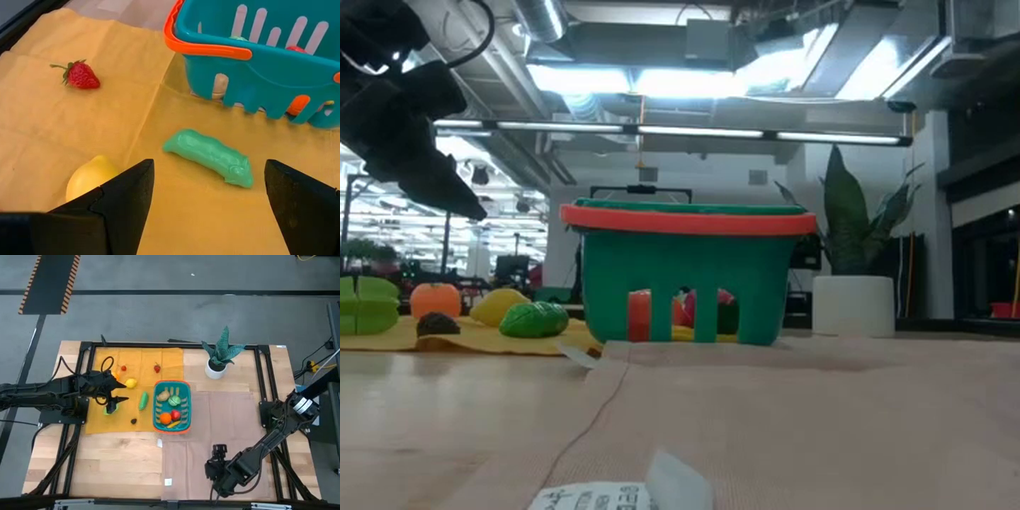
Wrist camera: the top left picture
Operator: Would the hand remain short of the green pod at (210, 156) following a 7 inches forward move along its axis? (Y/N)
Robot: N
